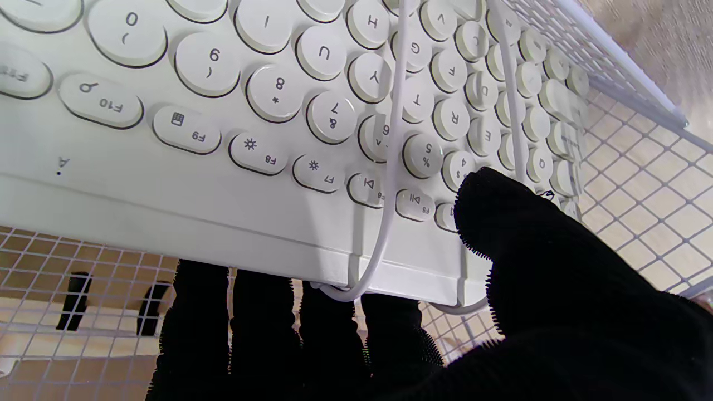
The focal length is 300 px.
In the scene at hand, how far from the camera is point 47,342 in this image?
0.301m

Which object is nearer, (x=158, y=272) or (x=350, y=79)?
(x=350, y=79)

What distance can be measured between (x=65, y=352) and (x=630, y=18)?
0.558 metres

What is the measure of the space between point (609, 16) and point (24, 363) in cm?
56.2

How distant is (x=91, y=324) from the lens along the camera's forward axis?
1.063ft

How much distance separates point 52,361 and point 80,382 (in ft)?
0.130

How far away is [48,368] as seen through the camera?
0.286 metres

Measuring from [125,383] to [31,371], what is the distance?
83 mm

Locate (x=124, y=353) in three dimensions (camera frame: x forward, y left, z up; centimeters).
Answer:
(33.1, 24.4, -16.6)

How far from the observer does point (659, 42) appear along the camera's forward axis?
8.28 inches

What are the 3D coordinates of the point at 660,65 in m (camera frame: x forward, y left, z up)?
(0.225, -0.237, 0.103)

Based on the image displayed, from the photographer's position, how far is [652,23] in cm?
19.9

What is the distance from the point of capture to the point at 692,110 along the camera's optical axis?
26.4 cm

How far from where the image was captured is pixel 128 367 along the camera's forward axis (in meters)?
0.326

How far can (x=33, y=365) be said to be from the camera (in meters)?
0.289

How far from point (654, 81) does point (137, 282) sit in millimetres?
490

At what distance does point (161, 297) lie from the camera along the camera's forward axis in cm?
33.2

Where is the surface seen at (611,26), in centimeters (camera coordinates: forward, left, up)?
(19.8, -17.5, 11.6)

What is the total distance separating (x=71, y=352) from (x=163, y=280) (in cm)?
11.7
